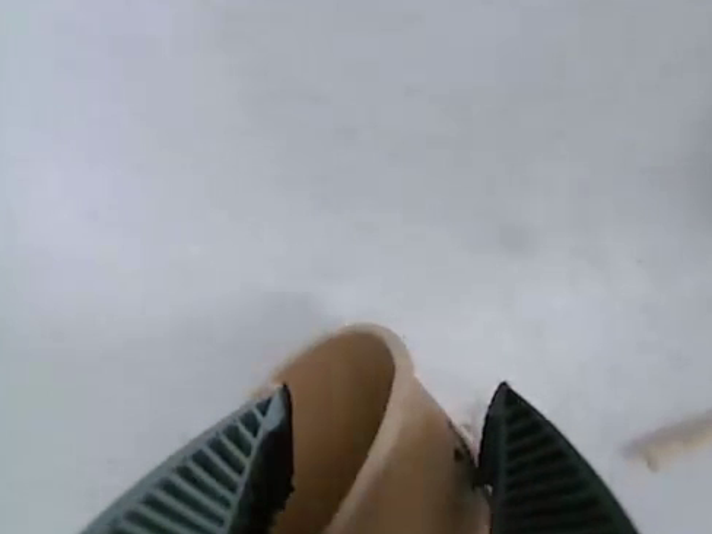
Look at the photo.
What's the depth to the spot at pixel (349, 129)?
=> 0.143 m.
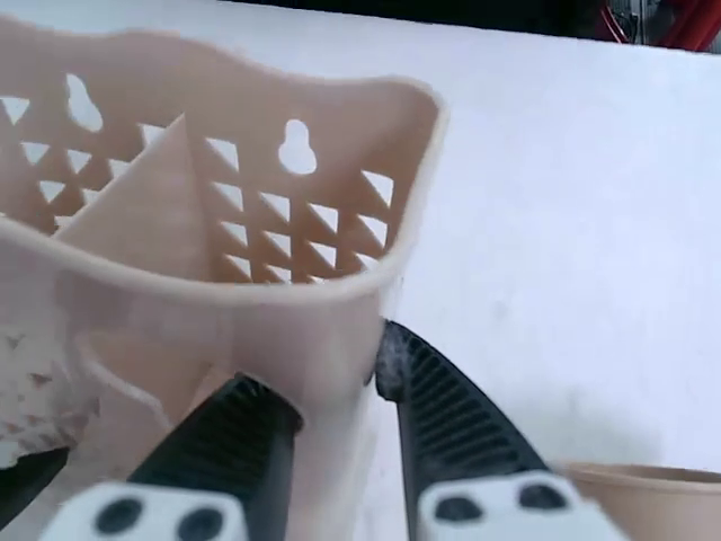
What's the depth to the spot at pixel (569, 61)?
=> 0.345 m.
